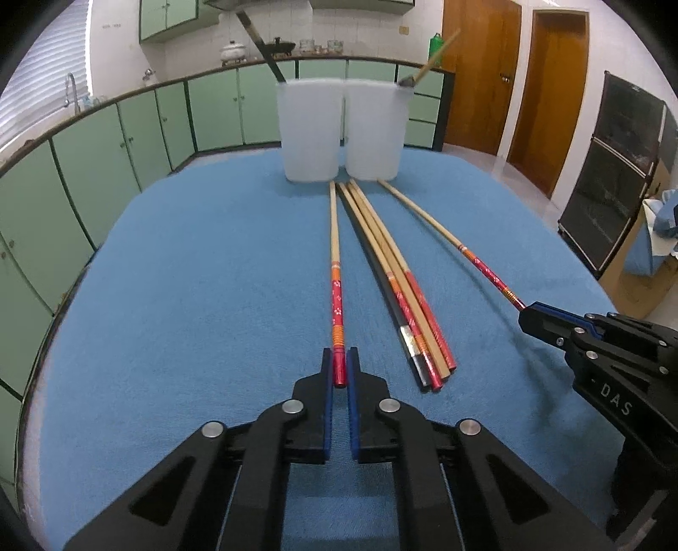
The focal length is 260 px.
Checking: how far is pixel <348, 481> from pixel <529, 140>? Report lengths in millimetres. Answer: 3122 millimetres
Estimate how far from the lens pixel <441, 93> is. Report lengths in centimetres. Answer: 145.2 centimetres
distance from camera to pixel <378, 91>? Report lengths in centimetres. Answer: 20.6 centimetres
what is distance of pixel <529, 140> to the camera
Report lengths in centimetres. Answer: 184.6 centimetres
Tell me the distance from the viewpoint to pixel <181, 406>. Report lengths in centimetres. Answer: 11.6 centimetres
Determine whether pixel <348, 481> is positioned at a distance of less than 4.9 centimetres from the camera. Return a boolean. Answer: false
